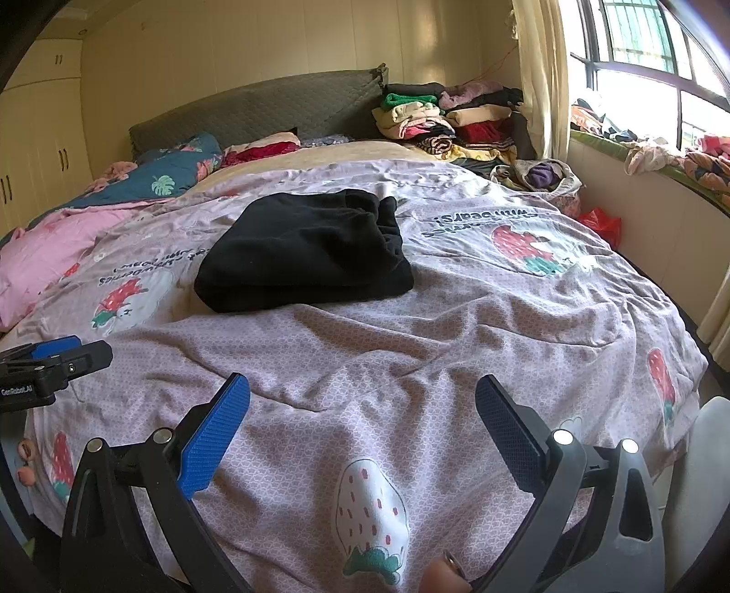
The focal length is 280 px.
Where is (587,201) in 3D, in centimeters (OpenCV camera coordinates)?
(135.0, -59.0, 119.6)

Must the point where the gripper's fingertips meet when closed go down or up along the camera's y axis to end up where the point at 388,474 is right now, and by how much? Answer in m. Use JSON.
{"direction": "down", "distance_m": 0.059}

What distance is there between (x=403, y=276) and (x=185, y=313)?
226 millimetres

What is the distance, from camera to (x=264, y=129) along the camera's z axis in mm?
1701

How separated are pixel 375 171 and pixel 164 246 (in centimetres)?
55.6

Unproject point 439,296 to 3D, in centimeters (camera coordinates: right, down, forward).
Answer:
(6.6, -0.3, 23.5)

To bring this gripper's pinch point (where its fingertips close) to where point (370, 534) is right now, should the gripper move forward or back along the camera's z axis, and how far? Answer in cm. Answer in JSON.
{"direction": "back", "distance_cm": 2.8}

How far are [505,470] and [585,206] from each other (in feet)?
5.899

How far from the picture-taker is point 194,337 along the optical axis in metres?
0.212

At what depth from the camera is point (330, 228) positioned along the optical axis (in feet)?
0.825

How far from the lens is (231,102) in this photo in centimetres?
155.9

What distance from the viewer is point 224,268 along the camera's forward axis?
8.72 inches

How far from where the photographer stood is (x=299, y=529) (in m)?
0.106

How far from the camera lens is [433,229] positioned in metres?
0.373

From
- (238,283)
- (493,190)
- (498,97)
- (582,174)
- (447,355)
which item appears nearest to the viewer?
(447,355)

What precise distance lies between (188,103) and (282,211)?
234.5cm

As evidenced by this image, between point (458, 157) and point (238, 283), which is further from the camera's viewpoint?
point (458, 157)

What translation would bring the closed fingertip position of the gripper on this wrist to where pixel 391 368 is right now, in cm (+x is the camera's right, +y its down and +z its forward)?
(1.8, 1.0, 5.4)

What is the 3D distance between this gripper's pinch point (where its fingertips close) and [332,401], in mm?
49

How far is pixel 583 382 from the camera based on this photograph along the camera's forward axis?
0.150 meters

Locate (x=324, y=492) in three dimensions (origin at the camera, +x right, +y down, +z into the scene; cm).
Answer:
(-2.0, 10.3, 12.3)

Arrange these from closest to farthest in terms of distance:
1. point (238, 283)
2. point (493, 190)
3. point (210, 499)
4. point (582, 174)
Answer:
point (210, 499) < point (238, 283) < point (493, 190) < point (582, 174)

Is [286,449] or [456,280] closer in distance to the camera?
[286,449]

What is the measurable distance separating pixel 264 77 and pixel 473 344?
2.482 metres

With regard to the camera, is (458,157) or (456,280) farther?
(458,157)

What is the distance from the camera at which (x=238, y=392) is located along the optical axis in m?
0.099

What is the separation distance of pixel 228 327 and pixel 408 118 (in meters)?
1.673
